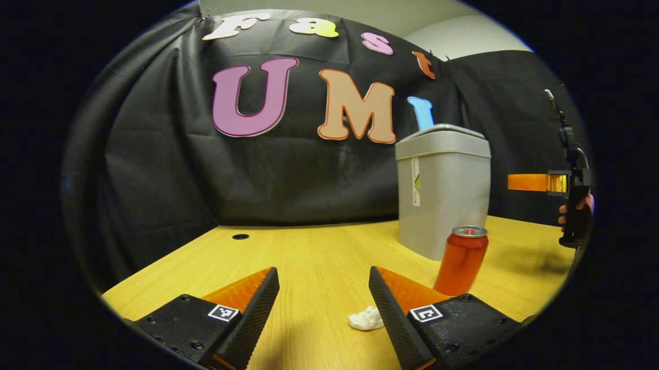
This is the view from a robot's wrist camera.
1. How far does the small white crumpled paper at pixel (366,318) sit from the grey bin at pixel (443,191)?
11.1 in
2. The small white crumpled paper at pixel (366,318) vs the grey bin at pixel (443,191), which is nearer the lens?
the small white crumpled paper
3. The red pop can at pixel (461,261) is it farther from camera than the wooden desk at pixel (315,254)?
no
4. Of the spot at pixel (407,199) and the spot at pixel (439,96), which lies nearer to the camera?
the spot at pixel (407,199)
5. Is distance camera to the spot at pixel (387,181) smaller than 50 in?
yes
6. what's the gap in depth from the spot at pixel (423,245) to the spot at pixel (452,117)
14.9 in
